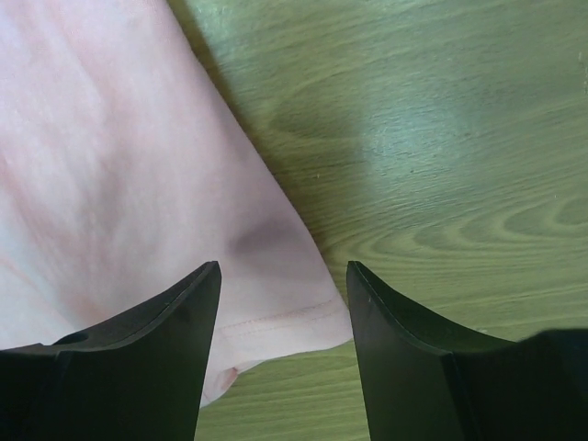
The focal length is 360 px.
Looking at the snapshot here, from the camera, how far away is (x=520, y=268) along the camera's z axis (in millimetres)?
178

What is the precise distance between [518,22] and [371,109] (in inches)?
2.33

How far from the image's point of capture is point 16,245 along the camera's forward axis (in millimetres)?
177

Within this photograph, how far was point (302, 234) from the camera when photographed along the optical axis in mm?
165

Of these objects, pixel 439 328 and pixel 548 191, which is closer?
pixel 439 328

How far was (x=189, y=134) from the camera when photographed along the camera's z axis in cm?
15.0

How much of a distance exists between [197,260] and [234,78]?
3.47 inches

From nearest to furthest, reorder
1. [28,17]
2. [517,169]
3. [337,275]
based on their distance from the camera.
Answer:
[28,17] < [517,169] < [337,275]

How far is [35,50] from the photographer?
0.136 m

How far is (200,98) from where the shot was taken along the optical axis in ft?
0.469

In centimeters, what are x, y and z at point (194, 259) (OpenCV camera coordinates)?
(-5.1, 1.8, 17.9)

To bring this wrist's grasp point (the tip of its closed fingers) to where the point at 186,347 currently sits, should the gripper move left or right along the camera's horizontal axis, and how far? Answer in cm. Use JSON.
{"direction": "left", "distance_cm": 2.6}

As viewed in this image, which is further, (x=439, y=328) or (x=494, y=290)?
(x=494, y=290)

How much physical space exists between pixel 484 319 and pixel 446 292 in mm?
31

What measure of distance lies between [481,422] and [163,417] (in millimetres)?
73

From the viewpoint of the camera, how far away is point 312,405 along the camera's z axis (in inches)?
9.12

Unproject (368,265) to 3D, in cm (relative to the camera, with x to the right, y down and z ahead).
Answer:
(3.6, 2.1, 17.9)

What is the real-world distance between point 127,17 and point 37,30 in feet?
0.115

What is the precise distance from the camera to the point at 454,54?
0.134 metres

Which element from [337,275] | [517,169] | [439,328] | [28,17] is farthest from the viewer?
[337,275]

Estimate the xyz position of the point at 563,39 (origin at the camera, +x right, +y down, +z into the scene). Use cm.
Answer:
(9.8, -6.7, 13.1)

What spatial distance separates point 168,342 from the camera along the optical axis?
90 millimetres

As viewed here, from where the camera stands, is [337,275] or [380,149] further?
[337,275]

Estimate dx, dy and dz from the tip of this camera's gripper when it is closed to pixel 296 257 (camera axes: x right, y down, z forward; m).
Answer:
(0.006, -0.003, 0.023)

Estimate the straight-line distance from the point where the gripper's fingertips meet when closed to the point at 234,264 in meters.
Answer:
0.038

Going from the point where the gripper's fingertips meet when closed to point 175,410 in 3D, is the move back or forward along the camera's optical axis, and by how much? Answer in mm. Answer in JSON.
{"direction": "back", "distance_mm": 54}

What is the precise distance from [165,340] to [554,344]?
81mm
